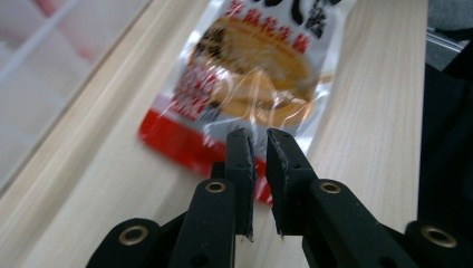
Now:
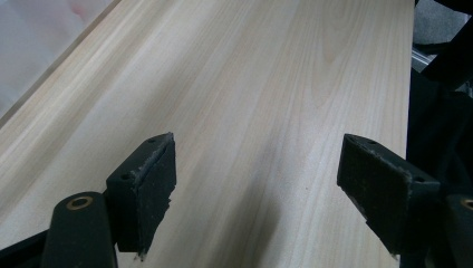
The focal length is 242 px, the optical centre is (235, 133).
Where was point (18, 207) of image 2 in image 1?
[40, 242]
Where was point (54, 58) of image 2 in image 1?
[66, 100]
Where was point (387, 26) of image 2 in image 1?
[397, 31]
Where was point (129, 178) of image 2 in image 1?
on the gripper
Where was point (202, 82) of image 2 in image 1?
hidden
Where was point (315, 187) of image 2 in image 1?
hidden
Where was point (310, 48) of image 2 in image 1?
hidden
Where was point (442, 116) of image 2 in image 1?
[468, 119]
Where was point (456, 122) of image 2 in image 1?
out of view
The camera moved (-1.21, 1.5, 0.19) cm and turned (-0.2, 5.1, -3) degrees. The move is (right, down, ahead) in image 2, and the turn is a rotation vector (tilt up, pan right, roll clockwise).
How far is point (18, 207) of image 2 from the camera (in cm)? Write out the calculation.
In image 1: (40, 242)
Lens distortion: small
With the camera's turn undone = (40, 242) rotated by (0.2, -5.1, 3) degrees = (-4, 238)
Disparity in y = 238 - 207 = 31 px
Pixels from centre = 238 - 133 = 105 px
Depth = (focal length × move down - pixels from centre × move ahead) / disparity = (242 × 1.5 - 105 × 0.19) / 31 = (363 - 19.95) / 31 = 343.05 / 31 = 11.1 cm
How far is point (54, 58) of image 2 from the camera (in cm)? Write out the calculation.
In image 1: (66, 100)
Lens distortion: small
With the camera's turn undone = (66, 100) rotated by (0.2, -5.1, 3) degrees = (34, 87)
Disparity in y = 87 - 58 = 29 px
Pixels from centre = 87 - 133 = -46 px
Depth = (focal length × move down - pixels from centre × move ahead) / disparity = (242 × 1.5 - (-46) × 0.19) / 29 = (363 - (-8.74)) / 29 = 371.74 / 29 = 12.8 cm
